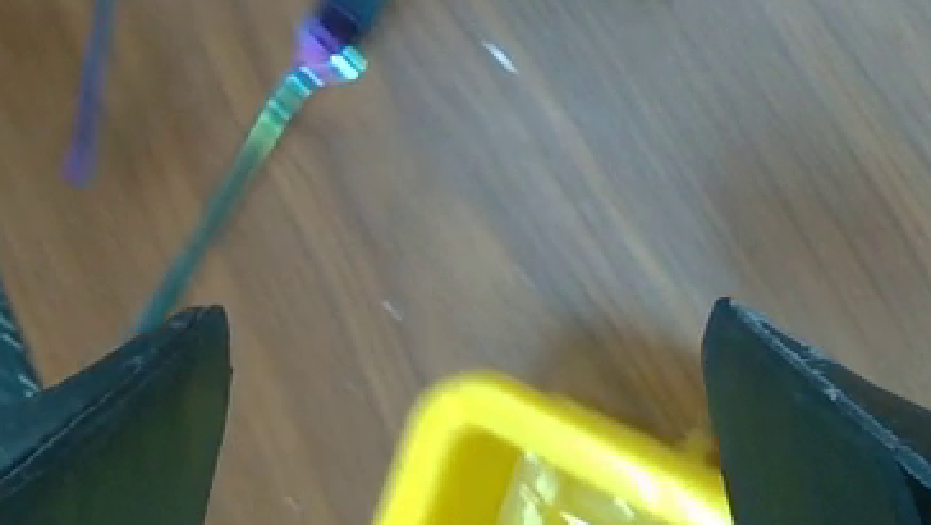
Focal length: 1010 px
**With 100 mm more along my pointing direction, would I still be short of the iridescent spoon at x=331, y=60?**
Yes.

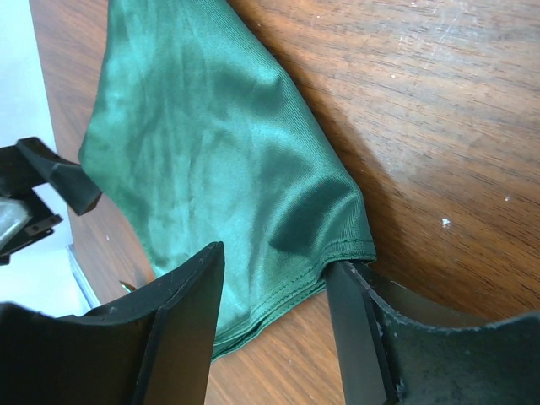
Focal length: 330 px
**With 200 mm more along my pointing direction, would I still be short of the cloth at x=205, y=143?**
No.

